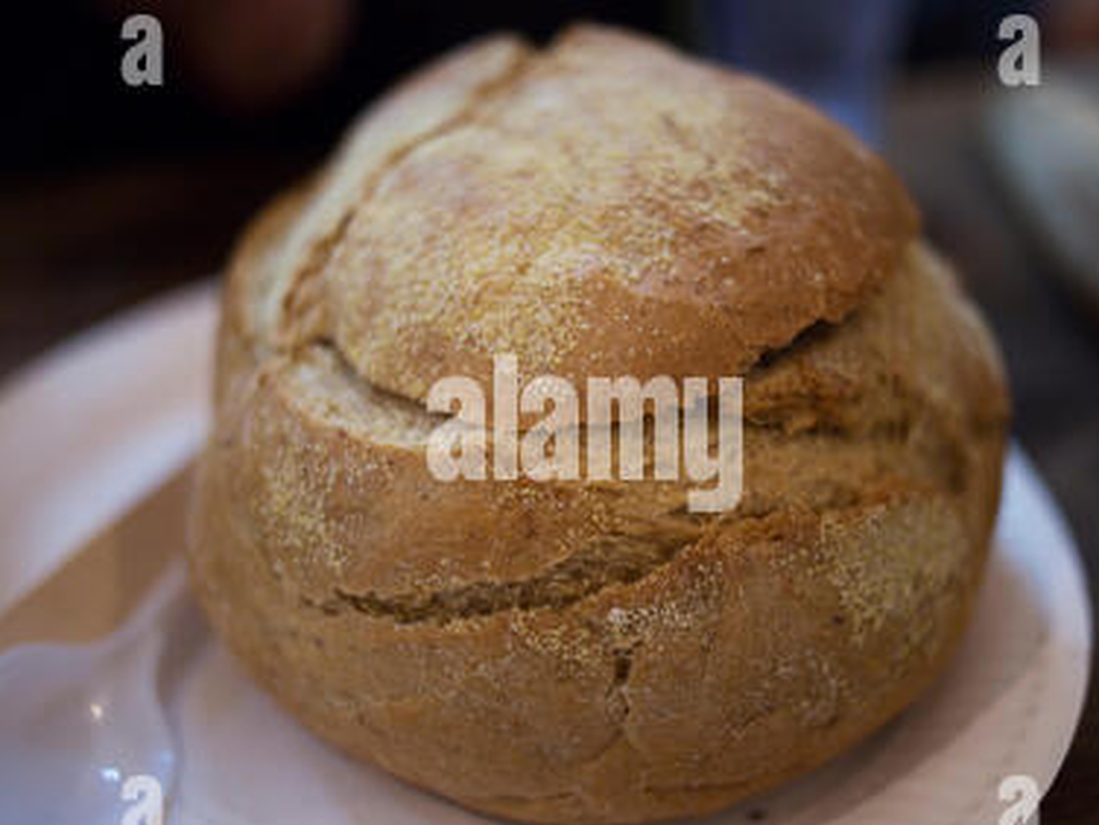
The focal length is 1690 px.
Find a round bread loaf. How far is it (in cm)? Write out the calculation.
Position in the image: (597, 571)
Endpoints: (206, 454), (1006, 419)
Apparent size = √((1006 − 206)² + (454 − 419)²) = 801 px
Actual size ≈ 13.3 cm
Depth = focal length × actual size / apparent size = 1690 × 13.3 / 801 = 28.1 cm
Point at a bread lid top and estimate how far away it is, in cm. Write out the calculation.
Position in the image: (580, 220)
Endpoints: (282, 250), (907, 197)
Apparent size = √((907 − 282)² + (250 − 197)²) = 627 px
Actual size ≈ 10.7 cm
Depth = focal length × actual size / apparent size = 1690 × 10.7 / 627 = 28.8 cm
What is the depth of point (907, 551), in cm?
28.2
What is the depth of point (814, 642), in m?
0.272
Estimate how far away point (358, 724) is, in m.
0.283
